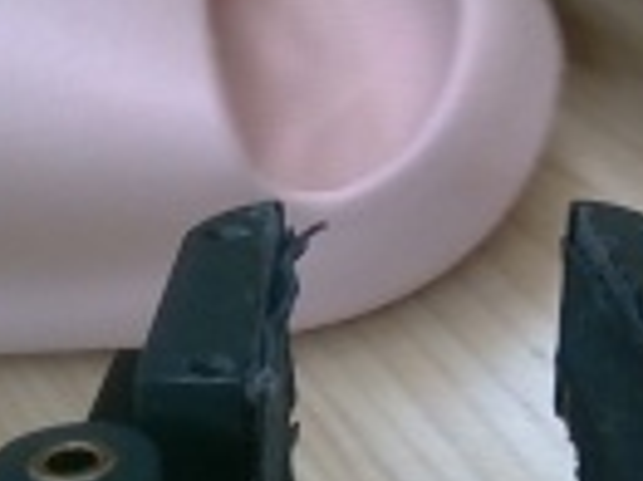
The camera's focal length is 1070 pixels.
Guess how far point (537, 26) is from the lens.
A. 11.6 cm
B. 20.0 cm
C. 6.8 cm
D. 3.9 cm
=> B.
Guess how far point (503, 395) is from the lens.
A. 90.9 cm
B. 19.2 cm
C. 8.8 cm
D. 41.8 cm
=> B.
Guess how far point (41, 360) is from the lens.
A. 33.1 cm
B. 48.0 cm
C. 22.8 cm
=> C.
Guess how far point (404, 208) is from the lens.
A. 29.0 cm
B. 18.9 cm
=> B.
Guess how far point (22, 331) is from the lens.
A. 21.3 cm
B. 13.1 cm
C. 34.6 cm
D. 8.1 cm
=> A.
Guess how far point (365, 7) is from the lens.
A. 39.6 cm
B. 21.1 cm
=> B.
